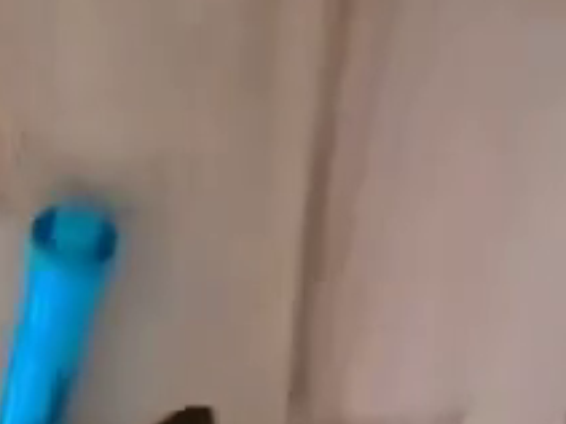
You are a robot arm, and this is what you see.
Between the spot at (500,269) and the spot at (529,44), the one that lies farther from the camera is the spot at (500,269).
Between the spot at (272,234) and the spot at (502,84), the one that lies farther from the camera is the spot at (272,234).
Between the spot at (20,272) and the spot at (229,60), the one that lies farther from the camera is the spot at (20,272).
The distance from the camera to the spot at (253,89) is 170 millimeters.
